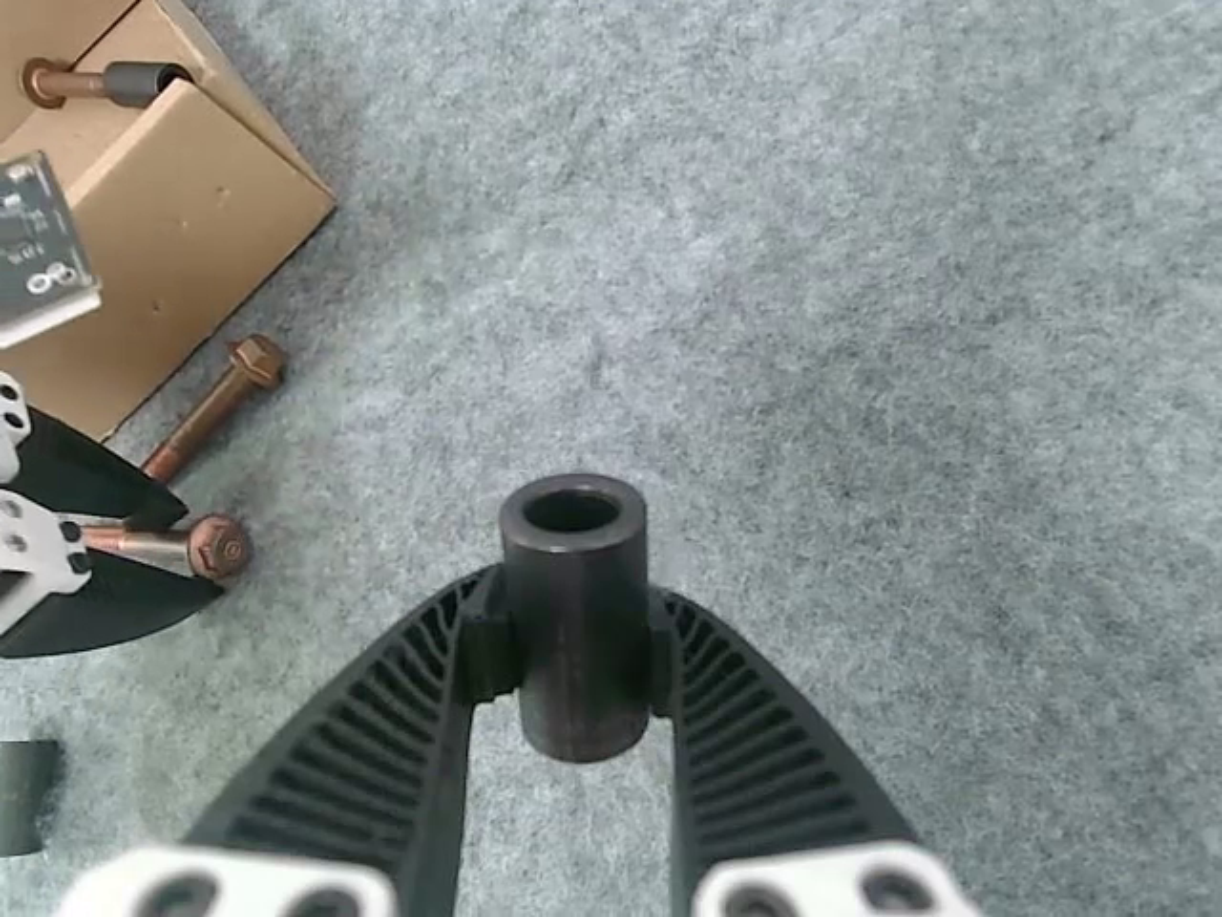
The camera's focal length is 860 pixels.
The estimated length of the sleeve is 0.041 m.
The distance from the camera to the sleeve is 0.110 m.
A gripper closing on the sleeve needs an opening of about 0.018 m.
